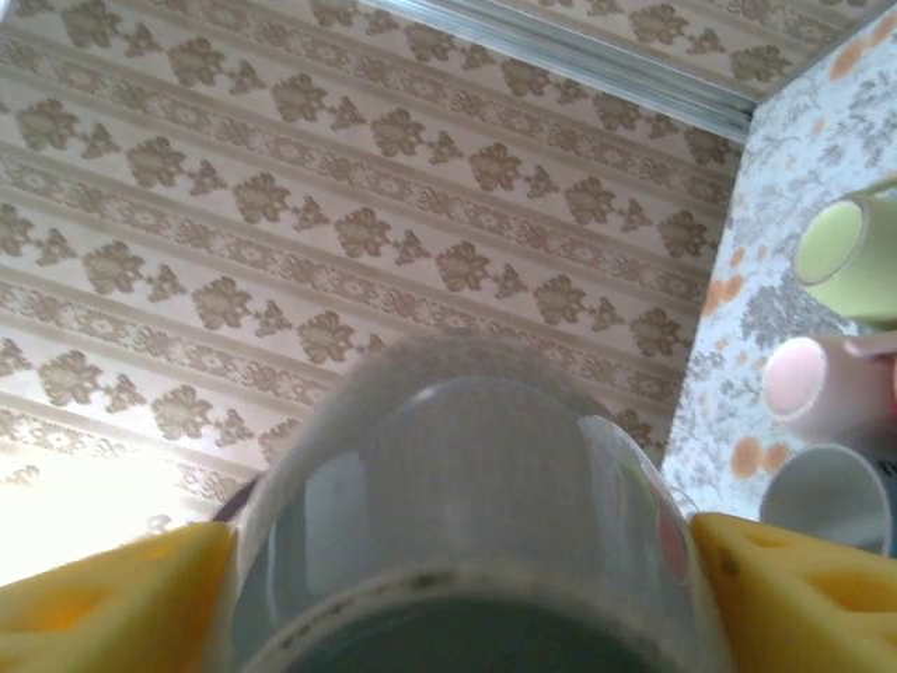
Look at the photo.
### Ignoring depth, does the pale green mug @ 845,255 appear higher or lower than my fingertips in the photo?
In the photo, the pale green mug @ 845,255 appears higher than the fingertips.

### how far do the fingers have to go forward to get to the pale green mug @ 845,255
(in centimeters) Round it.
Looks like 23 centimeters.

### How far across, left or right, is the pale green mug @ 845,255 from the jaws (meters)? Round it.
From here, 0.23 meters to the right.

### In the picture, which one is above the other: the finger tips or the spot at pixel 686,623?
The finger tips appear above the spot at pixel 686,623 in the picture.

